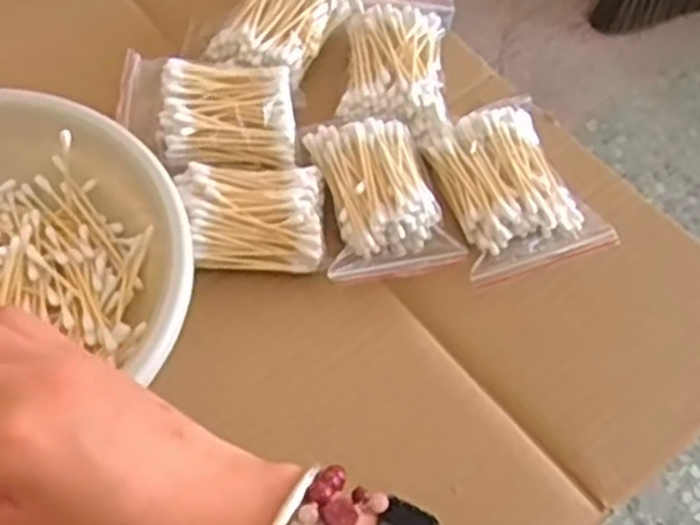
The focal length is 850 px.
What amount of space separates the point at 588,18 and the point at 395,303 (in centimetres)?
89.0

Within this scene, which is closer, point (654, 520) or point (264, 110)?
point (264, 110)

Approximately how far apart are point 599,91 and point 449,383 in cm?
81.0

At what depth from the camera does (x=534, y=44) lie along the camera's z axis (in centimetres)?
116.2

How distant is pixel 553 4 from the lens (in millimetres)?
1205

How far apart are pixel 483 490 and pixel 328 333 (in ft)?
0.35

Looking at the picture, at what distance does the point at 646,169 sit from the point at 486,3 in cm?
33.5

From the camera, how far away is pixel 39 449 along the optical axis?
9.56 inches

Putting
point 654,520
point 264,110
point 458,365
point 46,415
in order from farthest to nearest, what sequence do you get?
point 654,520 > point 264,110 > point 458,365 > point 46,415

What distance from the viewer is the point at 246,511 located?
26.6cm

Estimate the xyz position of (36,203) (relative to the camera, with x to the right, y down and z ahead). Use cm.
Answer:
(-16.3, -3.1, 43.8)

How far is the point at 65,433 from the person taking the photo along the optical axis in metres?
0.25

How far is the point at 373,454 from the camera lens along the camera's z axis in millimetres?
399

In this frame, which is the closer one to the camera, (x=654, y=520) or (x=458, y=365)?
(x=458, y=365)

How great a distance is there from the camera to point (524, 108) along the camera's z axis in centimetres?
48.2

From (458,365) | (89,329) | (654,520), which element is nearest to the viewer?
(89,329)

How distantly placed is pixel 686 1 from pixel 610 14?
120 millimetres

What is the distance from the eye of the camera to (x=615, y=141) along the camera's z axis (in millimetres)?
1092

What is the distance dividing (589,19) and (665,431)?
91.4 cm

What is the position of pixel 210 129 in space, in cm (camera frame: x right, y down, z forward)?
(-7.7, -7.3, 46.4)

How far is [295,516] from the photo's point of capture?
265 millimetres

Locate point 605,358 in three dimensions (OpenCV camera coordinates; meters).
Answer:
(0.128, 0.048, 0.427)

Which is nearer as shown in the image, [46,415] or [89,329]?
[46,415]
